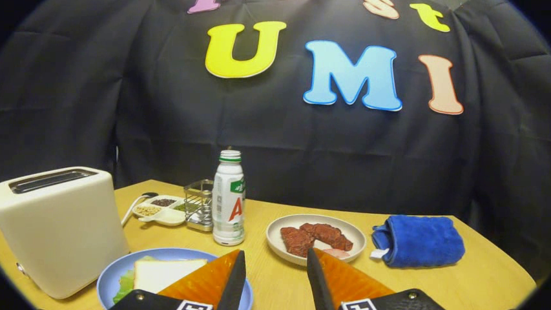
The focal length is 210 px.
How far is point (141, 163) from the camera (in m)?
0.791
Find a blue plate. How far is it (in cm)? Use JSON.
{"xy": [121, 265], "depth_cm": 20.8}
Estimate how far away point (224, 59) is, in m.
0.692
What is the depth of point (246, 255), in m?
0.370
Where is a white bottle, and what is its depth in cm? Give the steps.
Position in the image: (228, 183)
Opposite edges: (212, 197), (245, 197)
Size in the image = 245 - 212 = 33 px
Actual size: about 6.1 cm
Distance = focal length * actual size / size in the image = 210 * 6.1 / 33 = 38.8 cm
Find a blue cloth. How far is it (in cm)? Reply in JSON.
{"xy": [423, 239], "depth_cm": 32.3}
